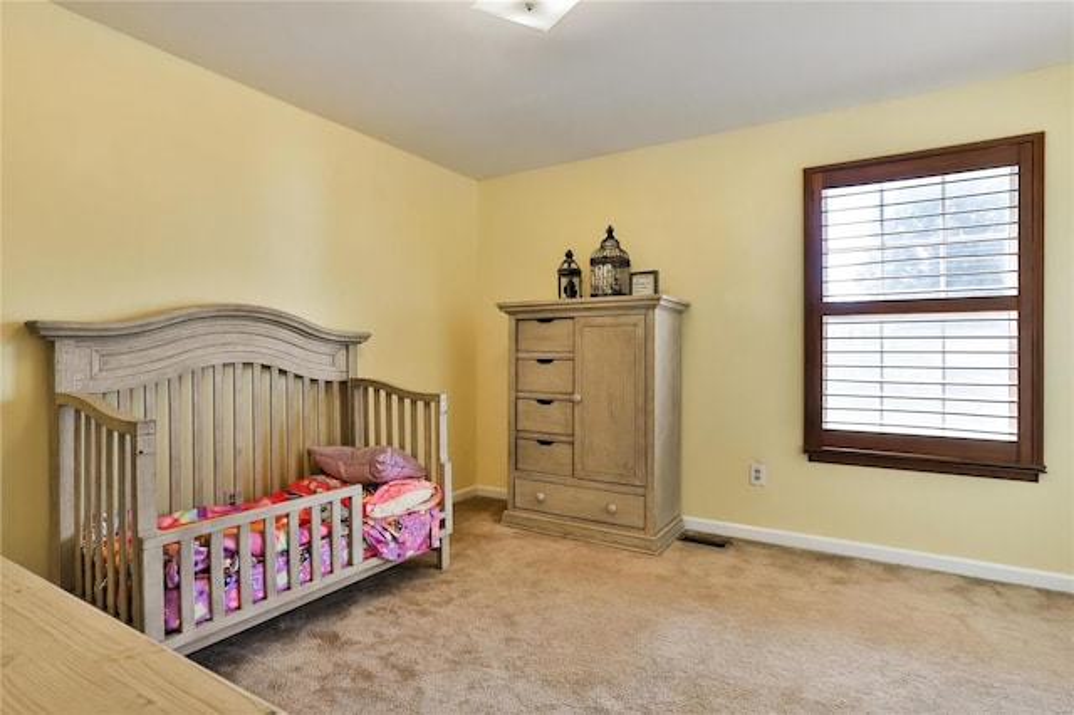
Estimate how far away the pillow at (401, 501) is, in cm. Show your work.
Opposite edges: (362, 506), (439, 488)
True size ≈ 33.0 cm
Size in pixels = √((439 - 362)² + (506 - 488)²) = 79 px
Focal length ≈ 580 px
Distance = focal length · true size / size in pixels = 580 · 33.0 / 79 = 242.3 cm
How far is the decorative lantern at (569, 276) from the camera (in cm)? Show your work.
Opposite edges: (568, 249), (568, 298)
True size ≈ 29.6 cm
Size in pixels = 298 - 249 = 49 px
Distance = focal length · true size / size in pixels = 580 · 29.6 / 49 = 350.4 cm
